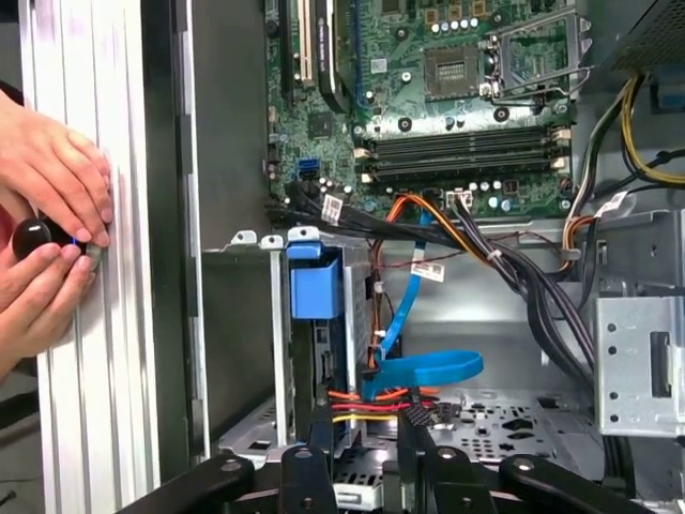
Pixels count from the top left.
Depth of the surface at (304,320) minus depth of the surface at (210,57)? Around -35 mm, I think.
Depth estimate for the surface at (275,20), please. I'd estimate 370 mm.
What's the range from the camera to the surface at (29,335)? It's about 404 mm away.
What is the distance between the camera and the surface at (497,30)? 328 mm, roughly.
